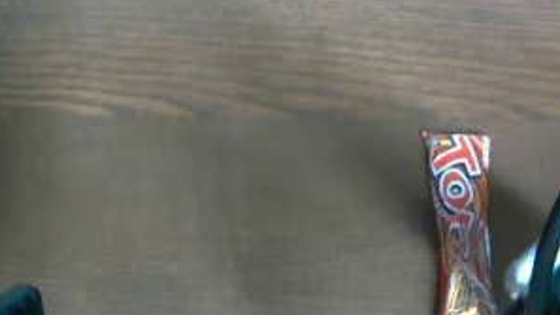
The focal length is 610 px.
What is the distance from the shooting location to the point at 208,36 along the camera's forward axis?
19.34 inches

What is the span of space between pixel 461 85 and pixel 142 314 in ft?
0.938

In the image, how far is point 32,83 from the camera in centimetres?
47.4

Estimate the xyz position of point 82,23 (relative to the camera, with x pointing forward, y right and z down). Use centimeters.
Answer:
(49.7, -16.3, -11.0)

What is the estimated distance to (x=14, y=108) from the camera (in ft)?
1.527

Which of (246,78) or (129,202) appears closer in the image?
(129,202)

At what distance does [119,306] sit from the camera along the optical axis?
40.7cm

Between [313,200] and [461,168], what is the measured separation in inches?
4.07

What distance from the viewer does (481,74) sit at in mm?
477

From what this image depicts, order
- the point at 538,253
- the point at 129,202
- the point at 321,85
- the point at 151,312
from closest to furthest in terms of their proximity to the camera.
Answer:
1. the point at 538,253
2. the point at 151,312
3. the point at 129,202
4. the point at 321,85

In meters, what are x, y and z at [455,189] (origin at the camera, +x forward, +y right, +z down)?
(0.411, 0.117, 0.021)

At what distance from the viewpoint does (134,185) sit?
44.0 centimetres

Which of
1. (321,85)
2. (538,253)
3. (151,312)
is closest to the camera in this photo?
(538,253)

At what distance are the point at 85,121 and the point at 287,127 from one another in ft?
0.497

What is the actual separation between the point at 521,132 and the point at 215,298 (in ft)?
0.829

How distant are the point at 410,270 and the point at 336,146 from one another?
4.02 inches

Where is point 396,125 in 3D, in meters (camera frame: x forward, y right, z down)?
(0.459, 0.088, -0.025)

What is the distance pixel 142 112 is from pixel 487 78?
26.9cm

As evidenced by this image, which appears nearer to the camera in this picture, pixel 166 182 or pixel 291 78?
pixel 166 182

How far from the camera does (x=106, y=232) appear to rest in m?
0.427

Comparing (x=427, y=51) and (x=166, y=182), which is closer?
(x=166, y=182)

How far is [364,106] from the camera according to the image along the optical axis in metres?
0.466

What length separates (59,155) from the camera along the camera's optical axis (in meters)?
0.449
